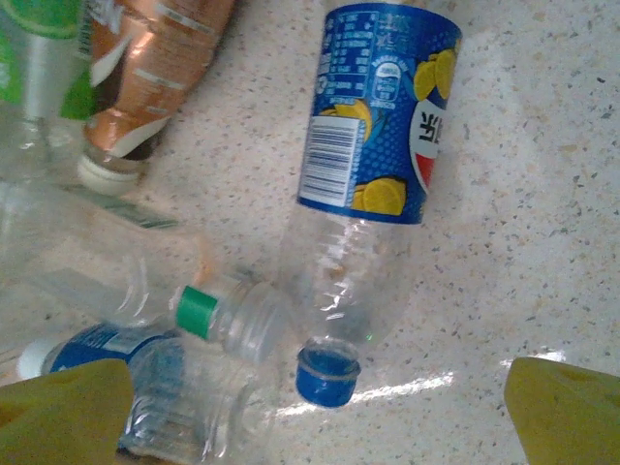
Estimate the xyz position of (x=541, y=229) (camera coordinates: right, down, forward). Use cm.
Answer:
(11.0, -0.3, 18.1)

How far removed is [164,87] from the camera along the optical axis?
0.623 ft

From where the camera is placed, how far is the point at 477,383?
0.200 meters

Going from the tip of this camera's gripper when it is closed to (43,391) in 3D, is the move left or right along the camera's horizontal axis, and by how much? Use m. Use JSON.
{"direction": "left", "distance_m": 0.052}

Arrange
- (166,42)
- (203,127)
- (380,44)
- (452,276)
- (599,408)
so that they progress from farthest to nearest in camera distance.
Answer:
(203,127)
(452,276)
(166,42)
(380,44)
(599,408)

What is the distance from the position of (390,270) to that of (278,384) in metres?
0.117

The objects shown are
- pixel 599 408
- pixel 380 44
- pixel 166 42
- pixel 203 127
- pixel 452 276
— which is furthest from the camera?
pixel 203 127

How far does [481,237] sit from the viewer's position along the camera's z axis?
0.189m

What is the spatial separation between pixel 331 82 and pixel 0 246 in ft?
0.664

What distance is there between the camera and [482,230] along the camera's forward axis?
188 millimetres

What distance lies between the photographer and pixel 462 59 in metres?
0.180

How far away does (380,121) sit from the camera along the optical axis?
0.455ft

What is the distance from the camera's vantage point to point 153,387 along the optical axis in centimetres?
19.4

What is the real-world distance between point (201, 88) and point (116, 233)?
0.097m

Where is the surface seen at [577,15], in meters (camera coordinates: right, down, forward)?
(0.116, -0.096, 0.164)

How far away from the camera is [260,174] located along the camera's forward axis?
21.8 cm

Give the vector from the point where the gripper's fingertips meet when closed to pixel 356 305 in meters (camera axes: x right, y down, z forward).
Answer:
(0.019, -0.003, 0.078)

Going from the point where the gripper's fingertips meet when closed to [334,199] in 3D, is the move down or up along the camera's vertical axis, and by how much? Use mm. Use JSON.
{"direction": "up", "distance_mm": 49}

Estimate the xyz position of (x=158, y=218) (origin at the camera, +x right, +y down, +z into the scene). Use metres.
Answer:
(-0.086, -0.010, 0.212)

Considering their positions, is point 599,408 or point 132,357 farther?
point 132,357

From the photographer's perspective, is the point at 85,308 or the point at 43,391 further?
the point at 85,308

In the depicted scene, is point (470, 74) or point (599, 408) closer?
point (599, 408)

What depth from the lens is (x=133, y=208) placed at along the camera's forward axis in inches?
8.49

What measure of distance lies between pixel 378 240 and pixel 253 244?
92 millimetres

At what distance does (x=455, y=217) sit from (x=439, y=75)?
76 millimetres

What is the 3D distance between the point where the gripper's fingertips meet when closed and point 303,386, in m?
0.094

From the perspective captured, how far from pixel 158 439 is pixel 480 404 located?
0.169 m
